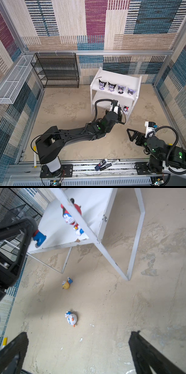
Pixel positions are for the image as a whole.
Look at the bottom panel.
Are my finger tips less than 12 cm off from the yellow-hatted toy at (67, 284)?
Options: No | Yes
No
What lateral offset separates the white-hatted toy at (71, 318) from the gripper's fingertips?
1.8 cm left
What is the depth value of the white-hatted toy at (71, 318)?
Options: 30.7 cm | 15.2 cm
30.7 cm
